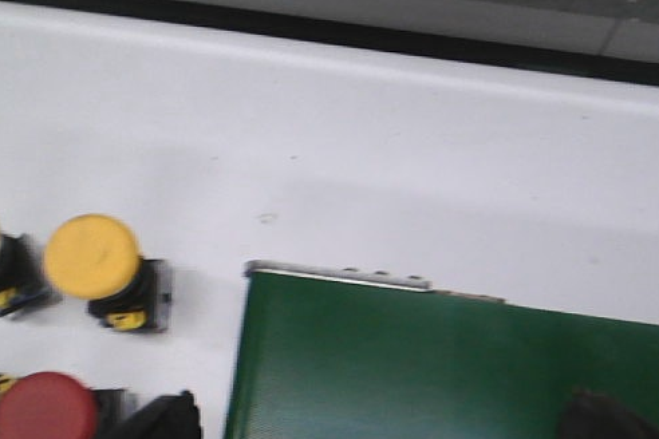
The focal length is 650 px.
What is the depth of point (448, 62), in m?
0.394
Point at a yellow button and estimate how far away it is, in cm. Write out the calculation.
Position in the image: (91, 258)
Opposite edges: (44, 256), (139, 256)
Apparent size = 139 - 44 = 95 px
Real size ~ 3.8 cm
Depth = focal length * real size / apparent size = 650 * 3.8 / 95 = 26.0 cm
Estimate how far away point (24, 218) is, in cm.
35.2
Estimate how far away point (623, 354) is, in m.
0.275
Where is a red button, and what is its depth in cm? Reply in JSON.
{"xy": [44, 419], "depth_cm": 25.2}
